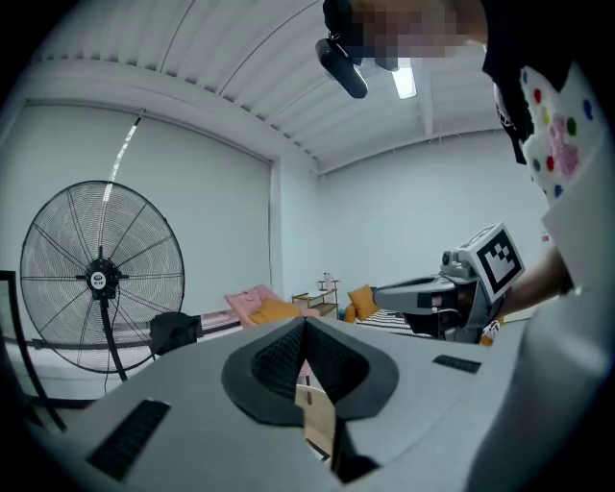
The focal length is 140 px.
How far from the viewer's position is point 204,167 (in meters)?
1.243

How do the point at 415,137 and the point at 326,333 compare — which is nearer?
the point at 326,333

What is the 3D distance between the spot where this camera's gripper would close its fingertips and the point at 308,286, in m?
2.005

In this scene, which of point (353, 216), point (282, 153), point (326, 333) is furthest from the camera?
point (353, 216)

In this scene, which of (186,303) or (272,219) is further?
(272,219)

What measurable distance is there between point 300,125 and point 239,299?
2256 mm

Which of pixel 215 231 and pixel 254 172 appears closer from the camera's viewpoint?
pixel 215 231

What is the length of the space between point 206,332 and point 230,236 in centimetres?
102.6

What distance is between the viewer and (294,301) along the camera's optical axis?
1689 mm

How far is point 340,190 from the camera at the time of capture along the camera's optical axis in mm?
2411

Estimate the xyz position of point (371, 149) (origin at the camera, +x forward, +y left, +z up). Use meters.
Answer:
(2.054, -1.132, 1.642)

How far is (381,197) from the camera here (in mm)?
2016

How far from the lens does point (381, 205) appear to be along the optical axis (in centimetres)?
200.6

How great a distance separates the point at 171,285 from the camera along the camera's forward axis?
96.0 cm

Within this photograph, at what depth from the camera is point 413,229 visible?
5.695 ft

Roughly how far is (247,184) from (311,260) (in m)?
1.383

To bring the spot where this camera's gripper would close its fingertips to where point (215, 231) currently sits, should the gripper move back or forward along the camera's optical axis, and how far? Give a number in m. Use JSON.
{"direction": "forward", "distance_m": 1.226}

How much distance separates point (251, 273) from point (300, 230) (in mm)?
892

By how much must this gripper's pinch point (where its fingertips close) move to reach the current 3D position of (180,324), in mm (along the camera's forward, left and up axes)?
(722, 966, -550)

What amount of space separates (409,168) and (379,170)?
0.480 m

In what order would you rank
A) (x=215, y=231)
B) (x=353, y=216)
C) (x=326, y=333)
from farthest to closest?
(x=353, y=216) > (x=215, y=231) > (x=326, y=333)

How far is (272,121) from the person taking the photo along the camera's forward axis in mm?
1562

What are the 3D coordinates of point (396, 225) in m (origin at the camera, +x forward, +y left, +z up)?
(1.879, -1.329, 0.304)

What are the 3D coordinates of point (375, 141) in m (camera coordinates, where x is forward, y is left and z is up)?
(1.910, -1.147, 1.698)

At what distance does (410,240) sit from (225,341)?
2.279m

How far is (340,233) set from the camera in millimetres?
2381

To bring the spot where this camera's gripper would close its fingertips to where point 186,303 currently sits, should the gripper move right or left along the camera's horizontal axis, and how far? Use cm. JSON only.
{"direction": "left", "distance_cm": 106.1}
